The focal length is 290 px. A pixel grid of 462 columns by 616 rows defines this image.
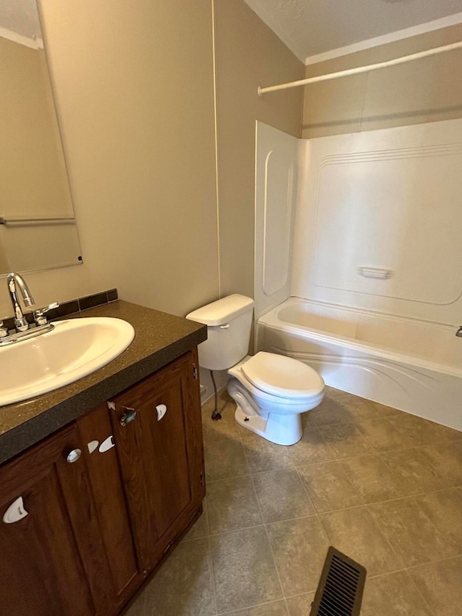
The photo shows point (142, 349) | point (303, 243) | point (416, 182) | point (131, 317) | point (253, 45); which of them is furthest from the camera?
point (303, 243)

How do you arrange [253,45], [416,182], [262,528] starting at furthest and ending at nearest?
[416,182] → [253,45] → [262,528]

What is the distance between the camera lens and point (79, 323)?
976 mm

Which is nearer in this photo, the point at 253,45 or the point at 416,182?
the point at 253,45

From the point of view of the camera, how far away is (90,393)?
0.67 m

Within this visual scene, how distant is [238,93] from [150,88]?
0.64 m

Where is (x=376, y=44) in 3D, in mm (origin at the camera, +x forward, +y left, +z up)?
(1861, -997, 1809)

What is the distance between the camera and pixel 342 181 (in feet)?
7.33

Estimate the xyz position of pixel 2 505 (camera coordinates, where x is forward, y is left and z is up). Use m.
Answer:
(0.58, 0.44, -0.38)

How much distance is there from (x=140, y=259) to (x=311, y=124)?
191cm

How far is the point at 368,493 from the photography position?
55.1 inches

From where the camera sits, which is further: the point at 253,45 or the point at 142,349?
the point at 253,45

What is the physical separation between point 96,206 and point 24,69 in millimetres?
425

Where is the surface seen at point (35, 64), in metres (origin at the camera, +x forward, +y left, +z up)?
(0.86, 0.60, 0.76)

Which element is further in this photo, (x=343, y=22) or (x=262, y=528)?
(x=343, y=22)

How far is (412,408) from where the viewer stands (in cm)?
186

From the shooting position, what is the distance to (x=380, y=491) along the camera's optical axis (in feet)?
4.61

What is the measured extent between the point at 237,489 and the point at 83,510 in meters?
0.88

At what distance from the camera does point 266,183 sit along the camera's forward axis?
198cm

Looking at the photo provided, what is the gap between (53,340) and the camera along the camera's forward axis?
0.91 m

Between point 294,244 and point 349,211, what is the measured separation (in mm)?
534

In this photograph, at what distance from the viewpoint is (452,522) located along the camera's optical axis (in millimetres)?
1265

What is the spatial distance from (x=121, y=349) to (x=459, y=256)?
2.28 metres
